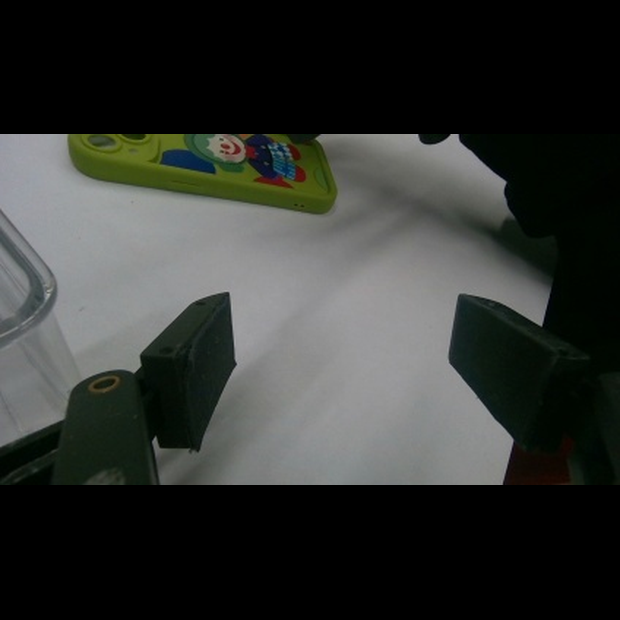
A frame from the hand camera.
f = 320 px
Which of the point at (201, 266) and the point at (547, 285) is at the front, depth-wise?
the point at (201, 266)
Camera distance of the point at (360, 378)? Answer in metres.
0.158m
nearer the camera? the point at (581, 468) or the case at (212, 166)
the point at (581, 468)
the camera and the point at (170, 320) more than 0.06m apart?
yes
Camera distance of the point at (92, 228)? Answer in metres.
0.149m
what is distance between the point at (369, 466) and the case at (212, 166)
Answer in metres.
0.181m
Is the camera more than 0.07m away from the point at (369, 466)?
yes
